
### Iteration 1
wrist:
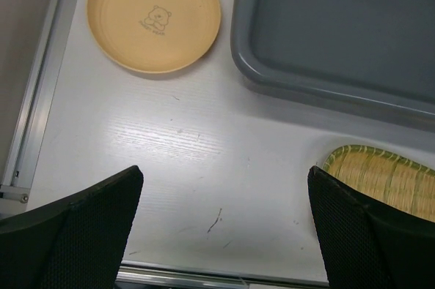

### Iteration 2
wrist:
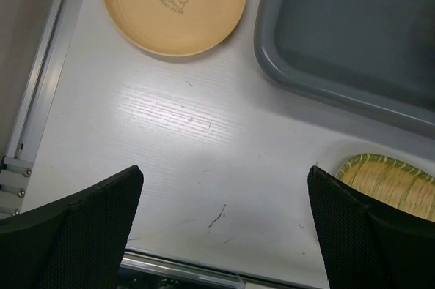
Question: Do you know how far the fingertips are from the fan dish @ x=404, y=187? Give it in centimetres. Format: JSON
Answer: {"answer_cm": 38.6}

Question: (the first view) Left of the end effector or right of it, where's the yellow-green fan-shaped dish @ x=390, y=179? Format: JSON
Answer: {"answer": "right"}

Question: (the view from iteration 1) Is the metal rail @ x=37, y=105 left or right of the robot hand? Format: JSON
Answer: {"answer": "left"}

